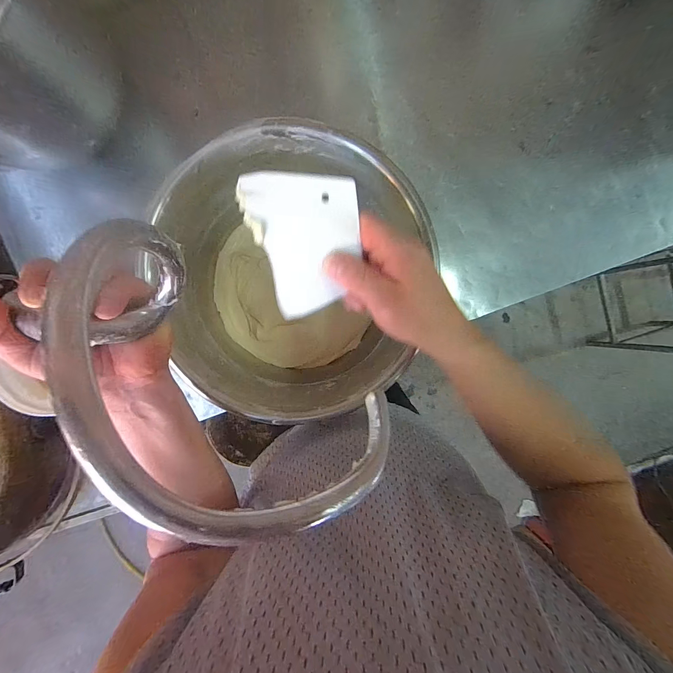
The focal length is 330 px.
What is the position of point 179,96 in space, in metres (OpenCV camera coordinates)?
(-0.395, -0.604, 0.828)

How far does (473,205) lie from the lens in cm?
70.1

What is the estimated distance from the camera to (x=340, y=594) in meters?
0.229

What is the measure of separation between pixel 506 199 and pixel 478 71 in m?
0.430

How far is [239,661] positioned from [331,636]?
5.6cm

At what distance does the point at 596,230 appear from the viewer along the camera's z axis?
73.3 cm

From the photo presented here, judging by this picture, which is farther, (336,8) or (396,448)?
(336,8)

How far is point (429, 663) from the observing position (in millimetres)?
182

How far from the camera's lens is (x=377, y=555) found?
0.248m

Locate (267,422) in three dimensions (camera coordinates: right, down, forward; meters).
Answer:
(-0.082, 0.101, 0.390)

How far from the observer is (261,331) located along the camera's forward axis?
0.582 m

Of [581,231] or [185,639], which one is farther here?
[581,231]

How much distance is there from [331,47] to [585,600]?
3.959 feet

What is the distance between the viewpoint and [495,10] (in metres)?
0.779

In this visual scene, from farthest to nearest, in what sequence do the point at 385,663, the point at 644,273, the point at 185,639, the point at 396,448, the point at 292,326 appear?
the point at 644,273 → the point at 292,326 → the point at 396,448 → the point at 185,639 → the point at 385,663

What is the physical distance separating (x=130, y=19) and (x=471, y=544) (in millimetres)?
1057

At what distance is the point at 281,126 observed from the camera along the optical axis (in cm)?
37.2

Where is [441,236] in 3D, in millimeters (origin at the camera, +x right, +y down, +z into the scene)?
(228, -218, 716)

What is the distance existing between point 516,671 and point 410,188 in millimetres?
408

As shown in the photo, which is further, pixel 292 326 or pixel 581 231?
pixel 581 231

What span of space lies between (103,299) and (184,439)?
151 mm

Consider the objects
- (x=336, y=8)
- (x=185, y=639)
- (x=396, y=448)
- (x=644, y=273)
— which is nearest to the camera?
(x=185, y=639)

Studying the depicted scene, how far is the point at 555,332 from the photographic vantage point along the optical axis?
1.778m
